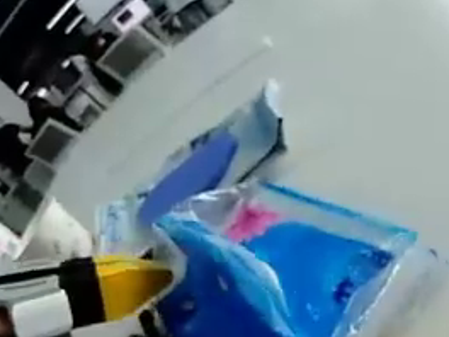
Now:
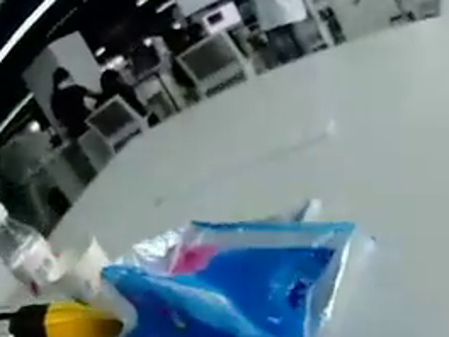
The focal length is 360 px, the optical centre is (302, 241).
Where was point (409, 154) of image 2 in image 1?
[347, 29]
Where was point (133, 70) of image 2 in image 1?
[58, 91]
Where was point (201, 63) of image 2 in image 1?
[122, 62]
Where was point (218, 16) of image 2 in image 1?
[127, 13]
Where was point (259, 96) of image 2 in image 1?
[183, 57]
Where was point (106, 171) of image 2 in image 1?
[56, 179]
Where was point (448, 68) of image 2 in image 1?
out of view
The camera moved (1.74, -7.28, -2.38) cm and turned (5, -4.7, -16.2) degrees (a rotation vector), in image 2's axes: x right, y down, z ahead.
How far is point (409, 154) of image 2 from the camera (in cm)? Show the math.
In image 1: (347, 29)
Lens distortion: too large to triangulate
Estimated depth ≈ 35.1 cm
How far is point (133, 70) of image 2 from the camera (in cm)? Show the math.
In image 1: (58, 91)
Lens distortion: too large to triangulate
Estimated depth ≈ 310.8 cm
